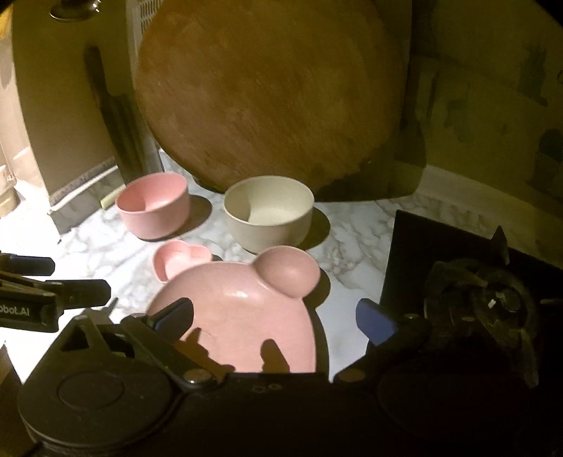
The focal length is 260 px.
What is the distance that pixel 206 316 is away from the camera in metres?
0.253

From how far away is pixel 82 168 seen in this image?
36.2cm

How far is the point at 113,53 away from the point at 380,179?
1.739 feet

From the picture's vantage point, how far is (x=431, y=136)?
14.52 inches

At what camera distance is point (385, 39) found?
21.9 cm

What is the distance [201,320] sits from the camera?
0.815 ft

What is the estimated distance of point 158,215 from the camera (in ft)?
1.017

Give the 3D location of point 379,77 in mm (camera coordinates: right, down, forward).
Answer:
(123, -194, 254)

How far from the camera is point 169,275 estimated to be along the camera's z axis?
0.961 feet

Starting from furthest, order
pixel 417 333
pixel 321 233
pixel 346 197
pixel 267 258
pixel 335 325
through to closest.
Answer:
pixel 346 197 → pixel 321 233 → pixel 267 258 → pixel 335 325 → pixel 417 333

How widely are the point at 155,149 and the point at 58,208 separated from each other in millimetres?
223

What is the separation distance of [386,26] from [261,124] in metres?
0.211

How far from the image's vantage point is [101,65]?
0.968 ft

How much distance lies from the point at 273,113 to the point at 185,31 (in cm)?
17.0

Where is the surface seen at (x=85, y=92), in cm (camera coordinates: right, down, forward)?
(-32.6, -25.0, 30.3)

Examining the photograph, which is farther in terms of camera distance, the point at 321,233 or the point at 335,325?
the point at 321,233

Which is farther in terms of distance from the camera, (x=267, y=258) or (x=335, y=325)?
(x=267, y=258)

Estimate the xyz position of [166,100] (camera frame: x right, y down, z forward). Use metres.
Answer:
(-0.159, -0.202, 0.318)

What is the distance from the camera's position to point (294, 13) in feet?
0.717

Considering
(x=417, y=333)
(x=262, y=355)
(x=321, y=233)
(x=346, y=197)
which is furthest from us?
(x=346, y=197)

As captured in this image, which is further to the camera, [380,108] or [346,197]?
[346,197]

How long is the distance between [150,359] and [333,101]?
0.324 m

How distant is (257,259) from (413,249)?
0.210m
